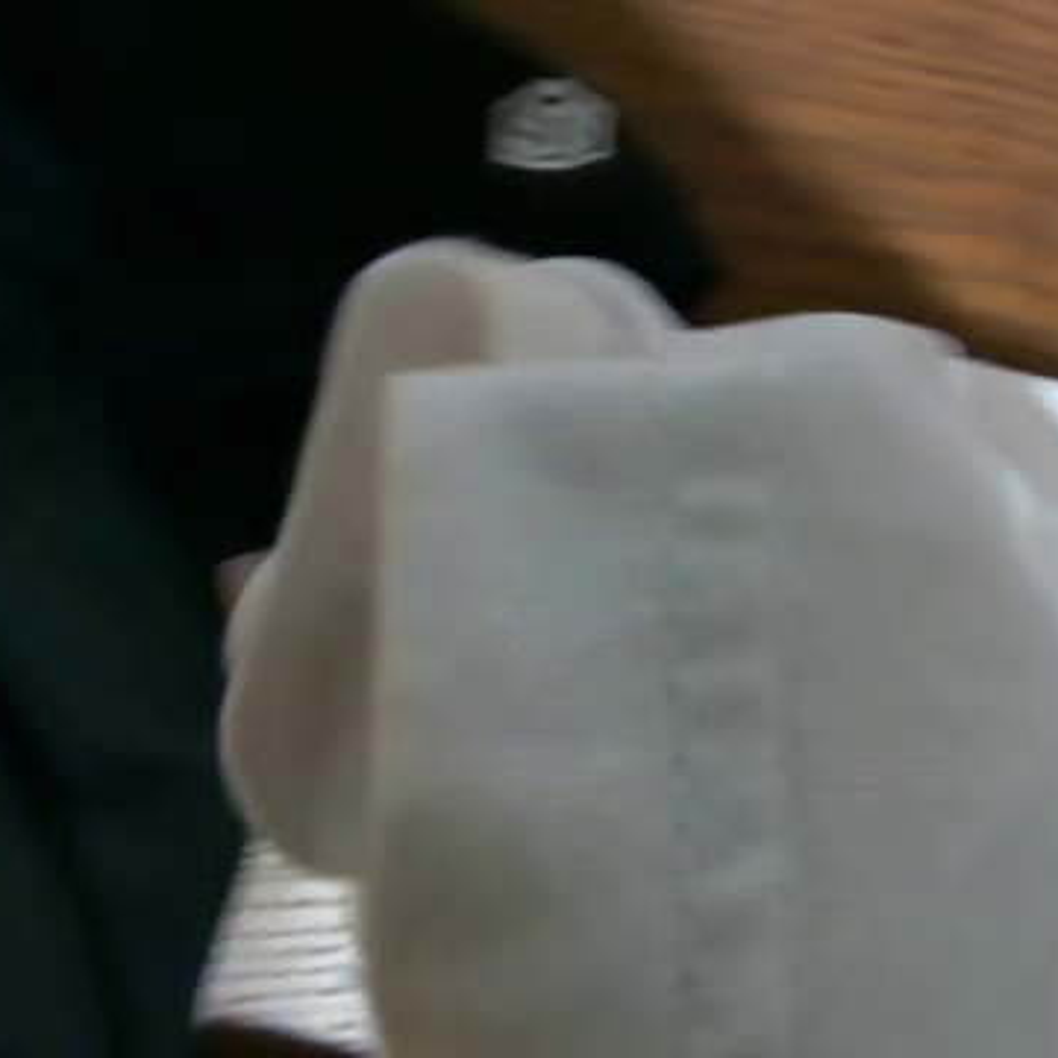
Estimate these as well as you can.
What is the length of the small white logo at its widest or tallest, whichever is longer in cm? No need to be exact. 2 centimeters
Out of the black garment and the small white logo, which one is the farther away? the small white logo
